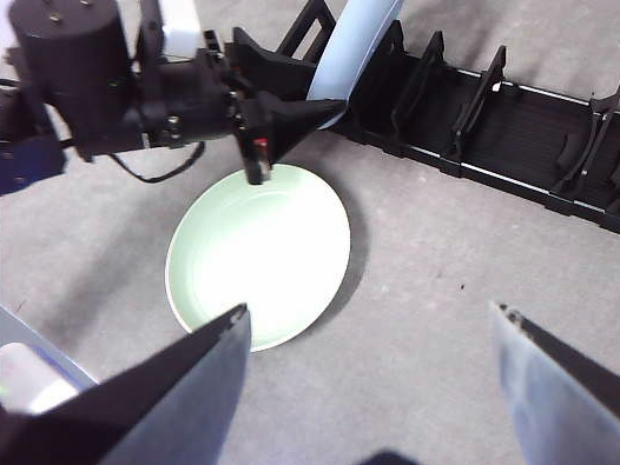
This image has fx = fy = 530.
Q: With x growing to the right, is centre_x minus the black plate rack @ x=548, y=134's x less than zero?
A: yes
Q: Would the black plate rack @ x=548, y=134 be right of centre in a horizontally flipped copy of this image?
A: no
